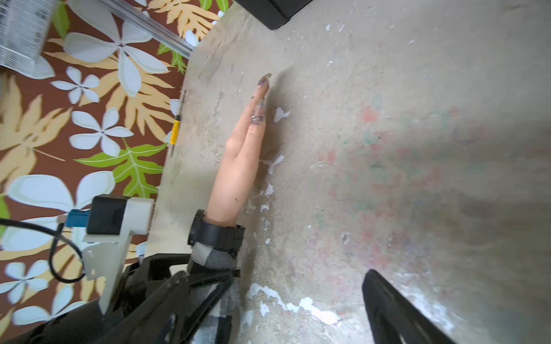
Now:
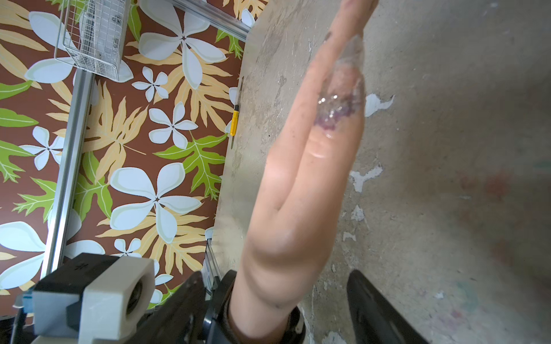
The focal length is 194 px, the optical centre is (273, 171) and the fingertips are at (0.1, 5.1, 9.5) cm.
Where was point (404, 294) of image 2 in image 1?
[293, 233]
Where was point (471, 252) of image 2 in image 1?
[321, 194]
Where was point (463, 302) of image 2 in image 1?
[319, 225]
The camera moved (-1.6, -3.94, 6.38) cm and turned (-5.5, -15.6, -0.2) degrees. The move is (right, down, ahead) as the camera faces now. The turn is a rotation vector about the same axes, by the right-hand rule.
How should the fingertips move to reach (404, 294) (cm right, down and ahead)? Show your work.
Match in image 1: (293, 233)
Lens distortion: small
Corrected for the turn = (293, 233) rotated by (5.5, 15.6, 0.2) degrees = (348, 217)
Disparity in y = 217 - 294 = -77 px
Pixels from centre = 217 - 171 = 46 px
Depth = (focal length * move down - pixels from centre * move ahead) / disparity = (194 * (-3.94) - 46 * 6.38) / (-77) = (-764.36 - 293.48) / (-77) = -1057.84 / (-77) = 13.7 cm
Right of the camera ~ 9.2 cm
Down from the camera ~ 8.1 cm
From the fingertips = (right, down, depth) - fingertips = (9.2, 8.1, 13.7) - (0.1, 5.1, 9.5) = (9.1, 3.0, 4.2) cm
Would the fingertips close on that exact spot? no
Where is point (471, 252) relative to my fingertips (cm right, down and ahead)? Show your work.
Match in image 1: (321, 194)
Lens distortion: small
Corrected for the turn = (321, 194) rotated by (5.5, 15.6, 0.2) degrees = (382, 177)
Disparity in x = 382 - 471 = -89 px
Pixels from centre = 382 - 273 = 109 px
Depth = (focal length * move right - pixels from centre * move ahead) / disparity = (194 * (-1.6) - 109 * 6.38) / (-89) = (-310.4 - 695.42) / (-89) = -1005.82 / (-89) = 11.3 cm
Right of the camera ~ 11.6 cm
Down from the camera ~ 4.4 cm
From the fingertips = (right, down, depth) - fingertips = (11.6, 4.4, 11.3) - (0.1, 5.1, 9.5) = (11.5, -0.7, 1.8) cm
Would the fingertips close on that exact spot? no
